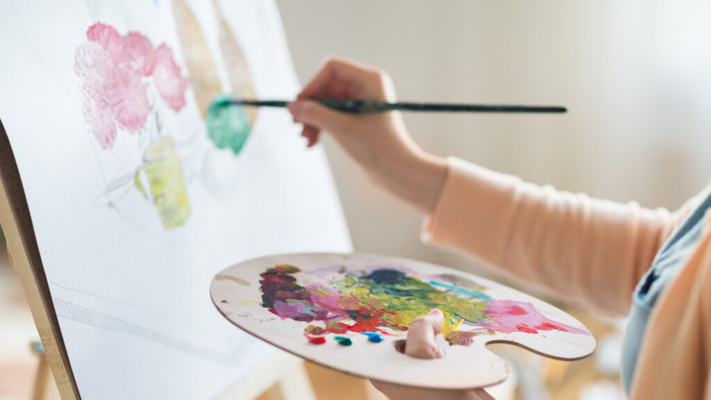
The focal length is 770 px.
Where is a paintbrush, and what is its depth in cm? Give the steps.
Pixel: (397, 106)
Edges: (212, 103), (565, 109)
Size in the image = sqrt((565 - 212)^2 + (109 - 103)^2) = 353 px
Physical size ≈ 35.3 cm
Depth = focal length * physical size / size in the image = 770 * 35.3 / 353 = 77.0 cm
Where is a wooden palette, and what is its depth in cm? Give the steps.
Pixel: (386, 313)
Edges: (210, 290), (594, 344)
Size in the image = sqrt((594 - 210)^2 + (344 - 290)^2) = 388 px
Physical size ≈ 29.0 cm
Depth = focal length * physical size / size in the image = 770 * 29.0 / 388 = 57.6 cm
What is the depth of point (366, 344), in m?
0.529
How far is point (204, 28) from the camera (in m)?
0.756
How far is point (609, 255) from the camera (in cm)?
79.1
